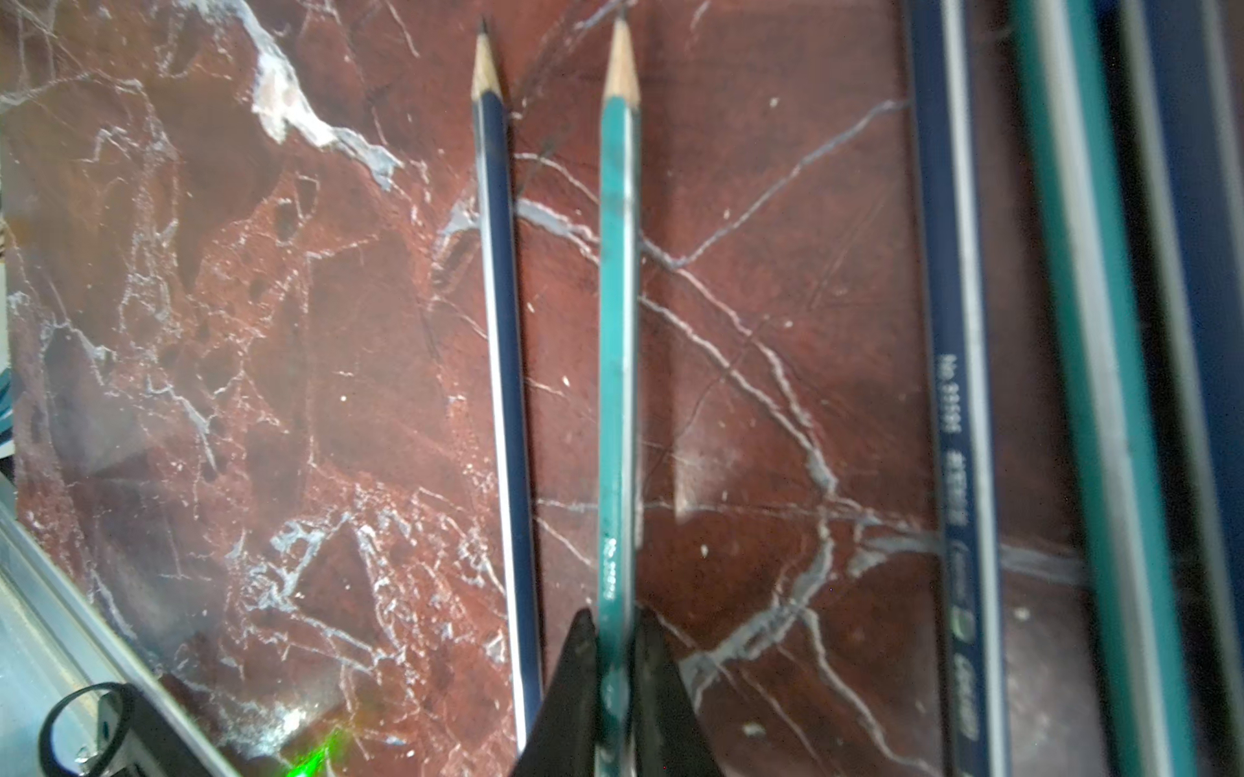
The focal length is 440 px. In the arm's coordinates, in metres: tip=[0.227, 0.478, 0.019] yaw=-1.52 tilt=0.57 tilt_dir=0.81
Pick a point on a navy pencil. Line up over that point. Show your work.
Navy pencil: pixel (930, 33)
Spot straight below the gripper: (614, 632)
Offset right in the picture ≈ 0.052 m
Offset up in the picture ≈ 0.101 m
Picture right, in the arm's axes = (cos(yaw), sin(yaw)) = (cos(-1.52), sin(-1.52)) = (0.051, -0.999)
Picture up, in the arm's axes = (-sin(yaw), cos(yaw)) = (0.999, 0.051)
Move = offset right × picture right + offset up × picture up = 0.052 × (0.051, -0.999) + 0.101 × (0.999, 0.051) = (0.104, -0.047) m
Target = tip + move = (0.227, 0.478) + (0.104, -0.047) = (0.331, 0.431) m
Length of the move = √(0.104² + (-0.047)²) = 0.114 m
Lined up already (within 0.02 m)? 0.114 ≥ 0.02, so no
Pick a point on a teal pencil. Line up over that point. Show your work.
Teal pencil: pixel (619, 114)
Spot straight below the gripper: (614, 632)
Offset right in the picture ≈ 0.003 m
Offset up in the picture ≈ 0.099 m
Picture right, in the arm's axes = (cos(yaw), sin(yaw)) = (cos(-1.52), sin(-1.52)) = (0.051, -0.999)
Picture up, in the arm's axes = (-sin(yaw), cos(yaw)) = (0.999, 0.051)
Move = offset right × picture right + offset up × picture up = 0.003 × (0.051, -0.999) + 0.099 × (0.999, 0.051) = (0.099, 0.002) m
Target = tip + move = (0.227, 0.478) + (0.099, 0.002) = (0.326, 0.480) m
Length of the move = √(0.099² + 0.002²) = 0.099 m
Lined up already (within 0.02 m)? 0.099 ≥ 0.02, so no
